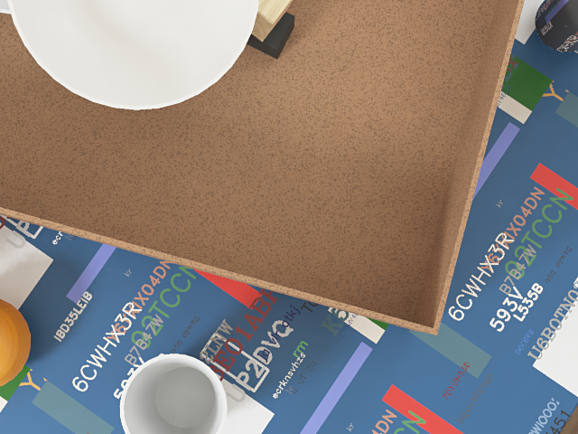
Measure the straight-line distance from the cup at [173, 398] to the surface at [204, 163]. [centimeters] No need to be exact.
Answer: Somewhere around 20 cm.
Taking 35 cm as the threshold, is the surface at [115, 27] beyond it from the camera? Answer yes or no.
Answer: Yes.
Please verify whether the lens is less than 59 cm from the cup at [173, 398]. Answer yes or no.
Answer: No.
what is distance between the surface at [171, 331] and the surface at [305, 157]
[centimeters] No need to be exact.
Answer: That's roughly 19 cm.
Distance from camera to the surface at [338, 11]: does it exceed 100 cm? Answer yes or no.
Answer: No.
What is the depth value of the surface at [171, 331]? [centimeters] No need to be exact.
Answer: It's about 79 cm away.
